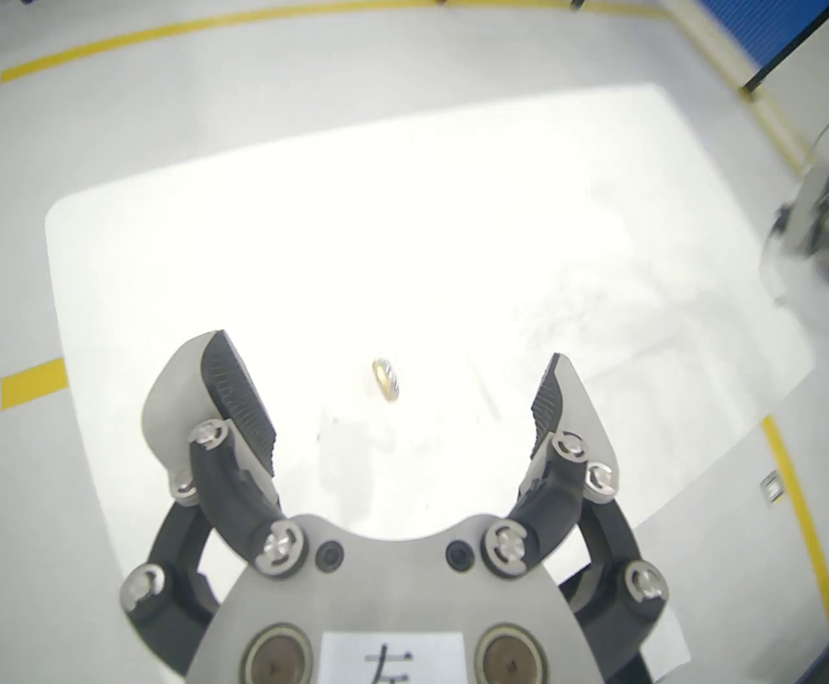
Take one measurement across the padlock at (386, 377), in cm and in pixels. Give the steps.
Actual span: about 4.9 cm
Opposite edges: (377, 357), (396, 399)
Span in pixels = sqrt((396 - 377)^2 + (399 - 357)^2) = 46 px
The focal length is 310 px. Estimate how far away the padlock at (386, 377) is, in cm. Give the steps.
Distance from the camera = focal length * actual span / span in pixels = 310 * 4.9 / 46 = 33.0 cm
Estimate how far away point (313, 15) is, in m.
1.384
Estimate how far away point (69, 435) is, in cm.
27.0
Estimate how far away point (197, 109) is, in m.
1.172
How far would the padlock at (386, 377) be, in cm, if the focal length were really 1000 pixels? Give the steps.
Distance from the camera = focal length * actual span / span in pixels = 1000 * 4.9 / 46 = 106.5 cm
